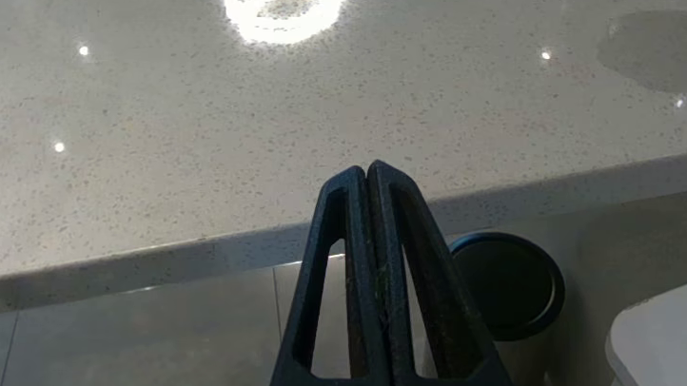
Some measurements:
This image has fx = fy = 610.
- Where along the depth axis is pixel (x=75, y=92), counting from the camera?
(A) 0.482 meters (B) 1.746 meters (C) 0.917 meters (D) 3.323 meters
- A
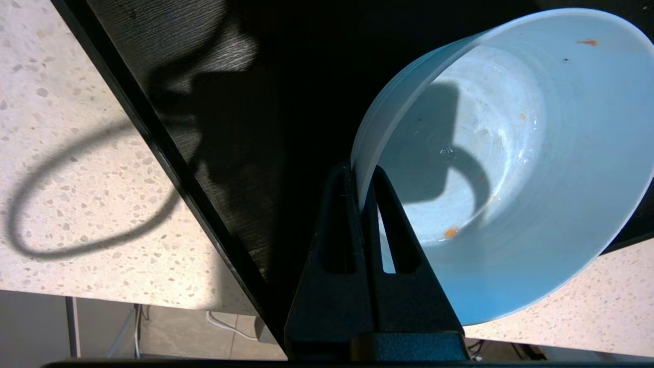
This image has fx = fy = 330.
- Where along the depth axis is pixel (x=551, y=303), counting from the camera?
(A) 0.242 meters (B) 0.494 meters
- A
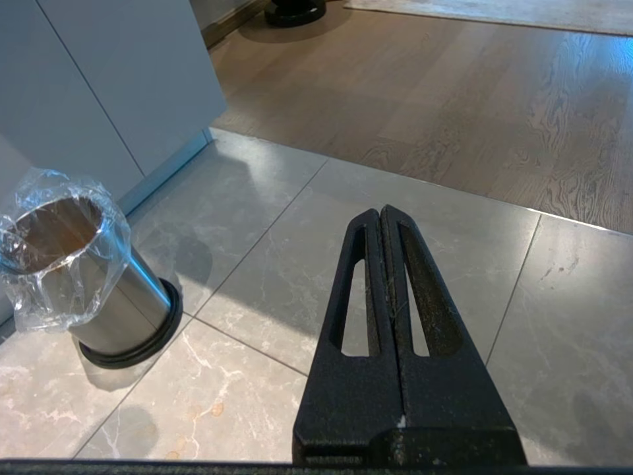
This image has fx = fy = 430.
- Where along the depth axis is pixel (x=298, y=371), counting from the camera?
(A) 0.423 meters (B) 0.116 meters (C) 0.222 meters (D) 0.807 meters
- D
